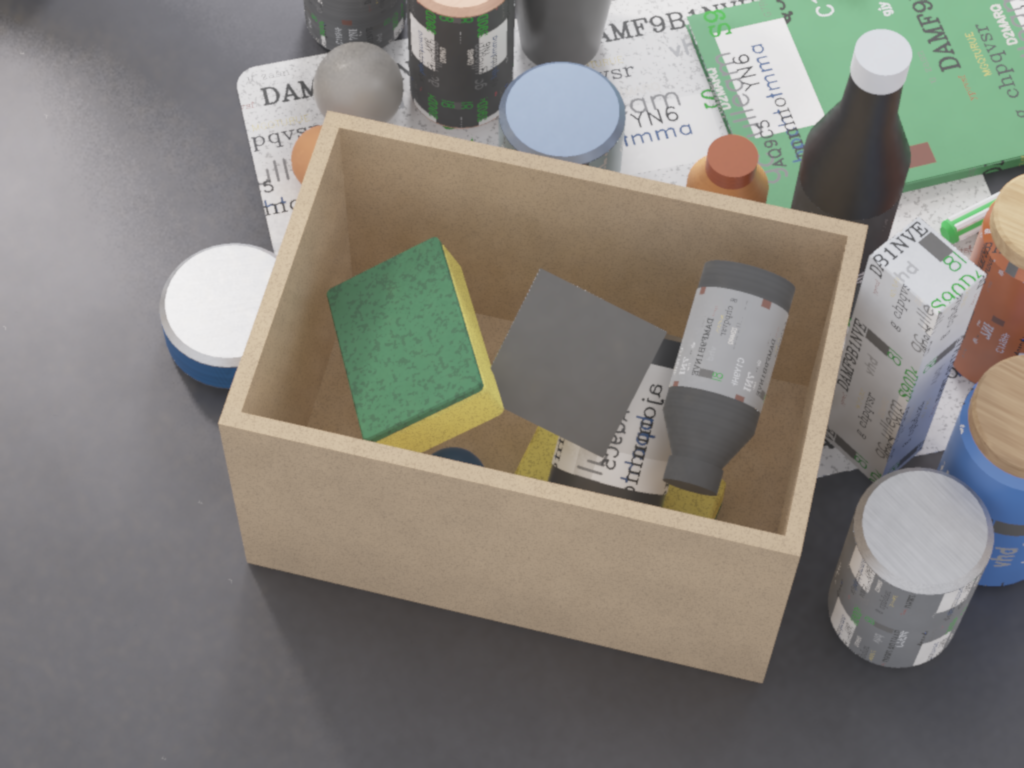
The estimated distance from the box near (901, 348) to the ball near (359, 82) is 0.39 m.
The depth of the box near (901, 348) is 1.23 m.
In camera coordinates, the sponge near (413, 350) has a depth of 1.23 m.
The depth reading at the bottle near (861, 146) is 1.26 m.
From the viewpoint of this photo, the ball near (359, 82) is 1.42 m away.
